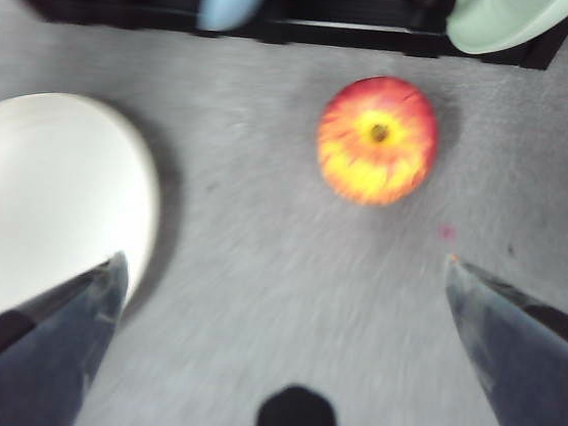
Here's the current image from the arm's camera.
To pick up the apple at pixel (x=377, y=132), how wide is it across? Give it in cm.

6.3 cm

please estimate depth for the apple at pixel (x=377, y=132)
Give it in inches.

9.8 in

